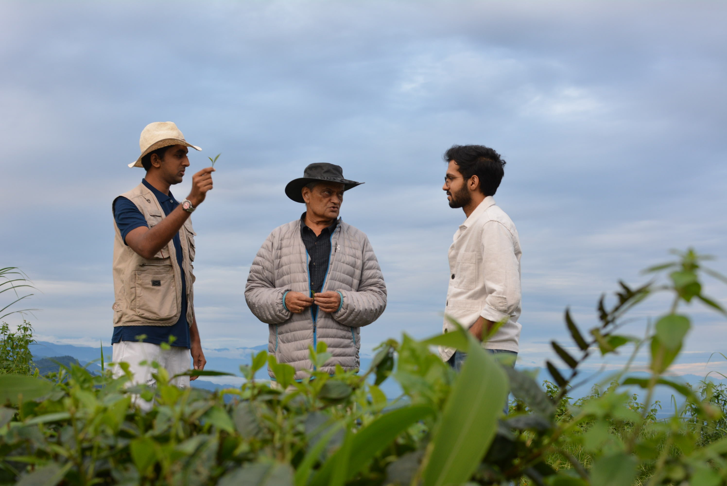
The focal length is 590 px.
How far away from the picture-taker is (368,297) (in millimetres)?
4527

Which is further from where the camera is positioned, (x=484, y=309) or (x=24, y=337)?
(x=24, y=337)

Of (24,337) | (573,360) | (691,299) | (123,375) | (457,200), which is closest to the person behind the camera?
(691,299)

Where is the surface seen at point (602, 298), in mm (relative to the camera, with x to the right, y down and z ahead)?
(307, 71, 751)

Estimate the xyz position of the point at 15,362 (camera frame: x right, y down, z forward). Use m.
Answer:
(-3.25, 1.11, 5.46)

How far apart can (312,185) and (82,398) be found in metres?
4.12

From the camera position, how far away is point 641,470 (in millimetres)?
4539

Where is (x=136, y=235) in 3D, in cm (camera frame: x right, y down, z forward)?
(-148, -5, 383)

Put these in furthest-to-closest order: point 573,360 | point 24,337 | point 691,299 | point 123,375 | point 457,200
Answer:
point 24,337 > point 457,200 > point 123,375 > point 573,360 > point 691,299

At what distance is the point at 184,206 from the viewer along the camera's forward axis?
12.1 ft

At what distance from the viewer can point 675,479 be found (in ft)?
2.09

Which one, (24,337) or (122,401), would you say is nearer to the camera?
(122,401)

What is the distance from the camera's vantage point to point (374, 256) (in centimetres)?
485

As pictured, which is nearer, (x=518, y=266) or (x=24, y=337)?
(x=518, y=266)

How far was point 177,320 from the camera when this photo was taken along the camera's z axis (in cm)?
410

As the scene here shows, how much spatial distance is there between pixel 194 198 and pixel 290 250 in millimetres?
1109

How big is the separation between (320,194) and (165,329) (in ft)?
5.26

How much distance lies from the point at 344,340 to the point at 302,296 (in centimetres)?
47

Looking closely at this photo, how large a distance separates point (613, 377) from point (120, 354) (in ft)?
12.5

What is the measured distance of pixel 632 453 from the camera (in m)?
3.84

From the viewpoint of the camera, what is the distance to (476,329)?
3.72 metres

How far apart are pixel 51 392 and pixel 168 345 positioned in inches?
9.7

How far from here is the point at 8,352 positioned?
559cm
